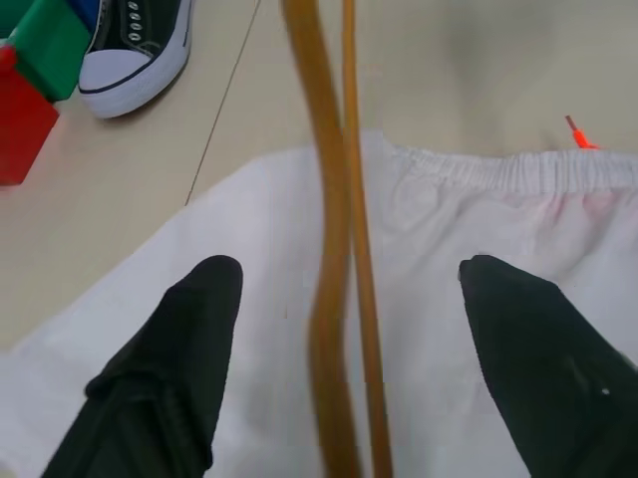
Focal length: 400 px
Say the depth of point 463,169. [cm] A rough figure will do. 25 cm.
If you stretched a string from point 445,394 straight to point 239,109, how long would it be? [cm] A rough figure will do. 29 cm.
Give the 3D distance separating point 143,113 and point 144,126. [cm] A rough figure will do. 2 cm.
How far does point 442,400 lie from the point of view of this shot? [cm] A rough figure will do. 18 cm.
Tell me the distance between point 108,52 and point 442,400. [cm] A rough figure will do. 41 cm.
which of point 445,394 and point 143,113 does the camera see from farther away Point 143,113.
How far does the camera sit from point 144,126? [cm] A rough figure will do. 38 cm.
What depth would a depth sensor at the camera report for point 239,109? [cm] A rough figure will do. 36 cm.
